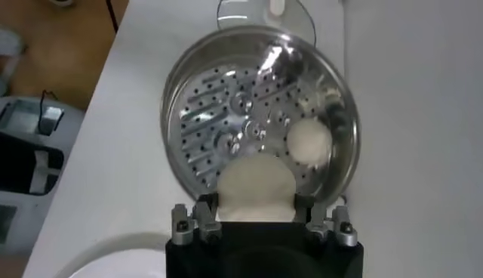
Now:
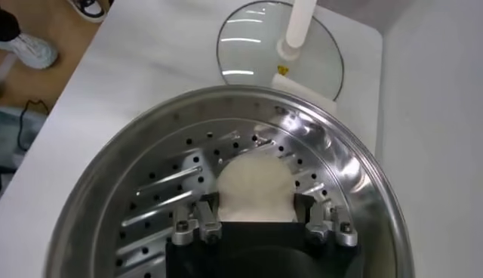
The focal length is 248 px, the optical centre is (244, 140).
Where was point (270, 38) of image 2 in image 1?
[258, 8]
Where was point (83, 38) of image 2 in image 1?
[79, 33]
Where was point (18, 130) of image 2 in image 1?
[38, 115]
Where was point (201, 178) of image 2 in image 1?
[226, 92]
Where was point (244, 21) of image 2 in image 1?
out of view
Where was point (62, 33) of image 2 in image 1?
[58, 30]
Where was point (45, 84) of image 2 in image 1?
[50, 78]
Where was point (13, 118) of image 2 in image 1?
[32, 105]
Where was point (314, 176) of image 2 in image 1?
[299, 89]
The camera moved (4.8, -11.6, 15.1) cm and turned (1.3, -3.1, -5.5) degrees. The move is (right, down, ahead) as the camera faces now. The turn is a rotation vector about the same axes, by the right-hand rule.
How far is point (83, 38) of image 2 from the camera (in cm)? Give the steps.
Match in image 1: (79, 33)
Lens distortion: small
Corrected for the turn = (79, 33) rotated by (-1.3, 3.1, 5.5) degrees = (109, 29)
Disparity in x = 109 - 83 = 26 px
Pixels from centre = 109 - 244 = -135 px
Depth = (focal length × move right - pixels from centre × move ahead) / disparity = (248 × 4.8 - (-135) × 15.1) / 26 = (1190.4 - (-2038.5)) / 26 = 3228.9 / 26 = 124.2 cm
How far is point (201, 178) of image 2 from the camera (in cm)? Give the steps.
Match in image 1: (226, 92)
Lens distortion: small
Corrected for the turn = (226, 92) rotated by (-1.3, 3.1, 5.5) degrees = (244, 97)
Disparity in y = 97 - 178 = -81 px
Pixels from centre = 97 - 140 = -43 px
Depth = (focal length × move down - pixels from centre × move ahead) / disparity = (248 × (-11.6) - (-43) × 15.1) / (-81) = (-2876.8 - (-649.3)) / (-81) = -2227.5 / (-81) = 27.5 cm
